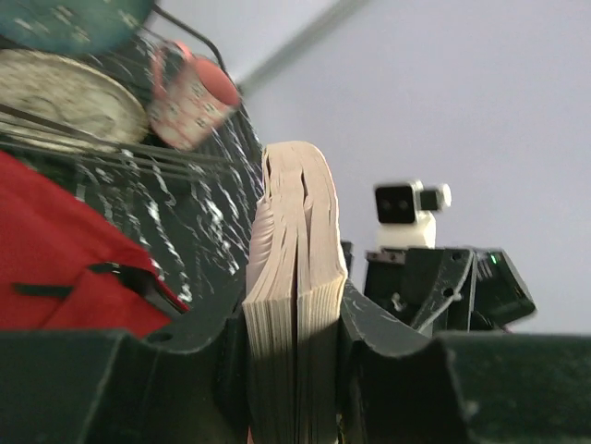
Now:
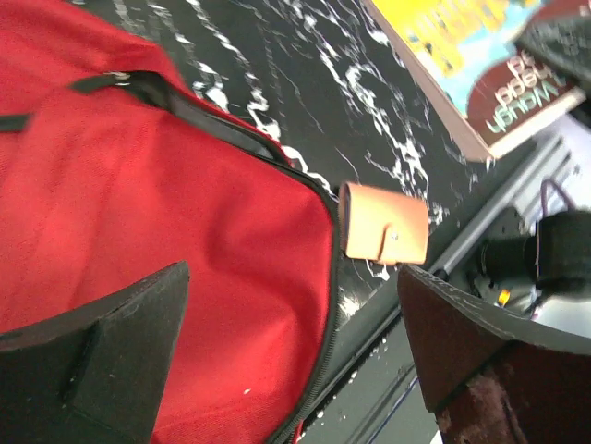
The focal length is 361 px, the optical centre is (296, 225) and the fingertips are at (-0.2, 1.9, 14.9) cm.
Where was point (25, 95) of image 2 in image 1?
[65, 272]
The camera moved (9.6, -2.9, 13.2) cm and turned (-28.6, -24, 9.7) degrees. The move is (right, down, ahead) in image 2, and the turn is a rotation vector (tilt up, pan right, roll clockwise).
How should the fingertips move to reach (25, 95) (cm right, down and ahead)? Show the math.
In image 1: (65, 272)
Lens distortion: small
Corrected for the turn = (65, 272) rotated by (28.6, 24, -9.7) degrees = (233, 113)
Disparity in x = 233 - 25 = 208 px
Pixels from centre = 233 - 296 = -63 px
Depth = (focal length * move right - pixels from centre * move ahead) / disparity = (361 * 9.6 - (-63) * 13.2) / 208 = (3465.6 - (-831.6)) / 208 = 4297.2 / 208 = 20.7 cm
Right of the camera: about -15.8 cm
Down from the camera: about -7.5 cm
Offset = (right, down, depth) - fingertips = (-15.8, -7.5, 20.7) - (-0.2, 1.9, 14.9) = (-15.6, -9.4, 5.8) cm
Between the fingers? no
